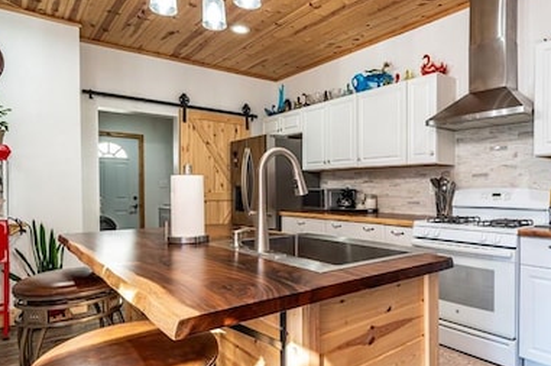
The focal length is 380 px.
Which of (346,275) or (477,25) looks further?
(477,25)

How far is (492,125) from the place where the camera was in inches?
116

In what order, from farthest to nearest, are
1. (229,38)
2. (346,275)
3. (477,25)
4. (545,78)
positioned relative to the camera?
(229,38) → (477,25) → (545,78) → (346,275)

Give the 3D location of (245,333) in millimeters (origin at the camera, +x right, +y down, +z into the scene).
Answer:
(-86, 475, 1215)

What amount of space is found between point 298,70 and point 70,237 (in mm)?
3838

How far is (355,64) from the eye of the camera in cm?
444

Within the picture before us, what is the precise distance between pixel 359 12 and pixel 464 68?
1070mm

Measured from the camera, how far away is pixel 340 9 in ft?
11.2

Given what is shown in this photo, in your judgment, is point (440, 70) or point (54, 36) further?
point (54, 36)

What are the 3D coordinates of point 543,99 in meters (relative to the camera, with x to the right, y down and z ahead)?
(1.83, -0.58, 2.40)

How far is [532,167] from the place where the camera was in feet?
8.83

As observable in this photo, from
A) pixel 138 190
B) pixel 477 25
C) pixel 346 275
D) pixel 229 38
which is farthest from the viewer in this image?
pixel 138 190

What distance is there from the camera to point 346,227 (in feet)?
11.9

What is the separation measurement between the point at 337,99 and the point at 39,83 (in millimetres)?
2790

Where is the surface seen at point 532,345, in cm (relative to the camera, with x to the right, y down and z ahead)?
(161, 101, 214)

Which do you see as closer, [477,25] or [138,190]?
[477,25]

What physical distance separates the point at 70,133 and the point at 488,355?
4.00 m

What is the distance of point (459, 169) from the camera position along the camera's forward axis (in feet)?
10.7

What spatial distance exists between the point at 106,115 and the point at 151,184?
1.33m

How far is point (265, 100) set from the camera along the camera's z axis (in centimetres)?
564

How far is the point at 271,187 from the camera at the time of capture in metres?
4.49

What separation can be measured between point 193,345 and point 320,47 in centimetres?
384

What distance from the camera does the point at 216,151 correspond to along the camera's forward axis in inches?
204
